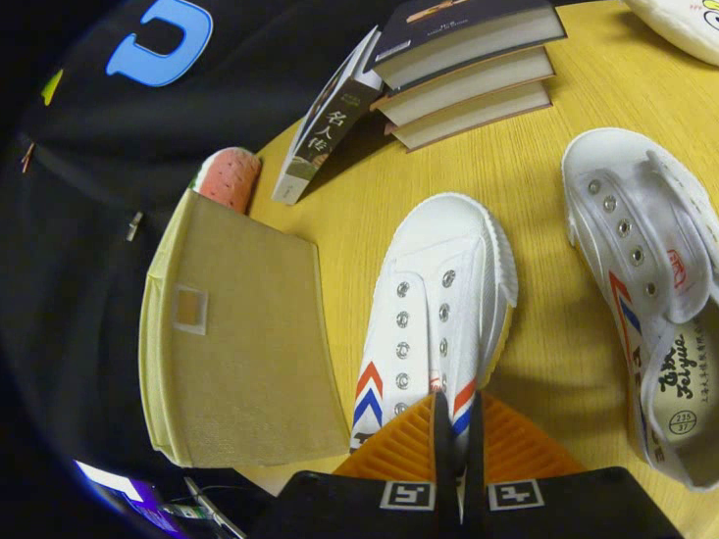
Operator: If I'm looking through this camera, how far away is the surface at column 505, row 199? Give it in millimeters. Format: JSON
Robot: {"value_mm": 238}
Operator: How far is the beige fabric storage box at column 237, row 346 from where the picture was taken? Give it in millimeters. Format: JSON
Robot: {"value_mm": 252}
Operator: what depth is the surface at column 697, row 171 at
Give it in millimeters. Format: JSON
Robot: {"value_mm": 121}
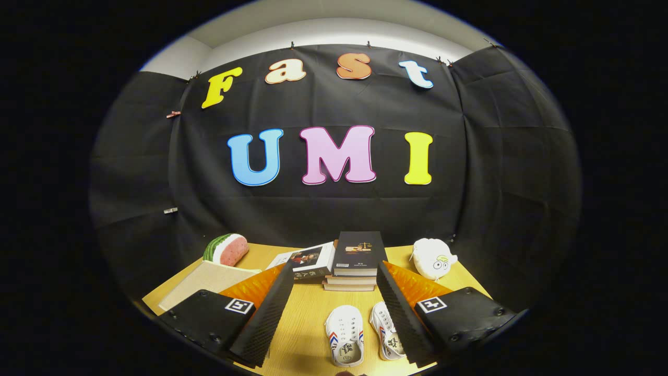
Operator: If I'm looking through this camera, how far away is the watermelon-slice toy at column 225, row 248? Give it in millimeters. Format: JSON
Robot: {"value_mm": 551}
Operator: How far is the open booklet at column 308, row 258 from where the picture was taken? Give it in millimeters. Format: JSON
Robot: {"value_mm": 547}
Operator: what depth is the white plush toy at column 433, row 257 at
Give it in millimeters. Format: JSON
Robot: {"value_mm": 482}
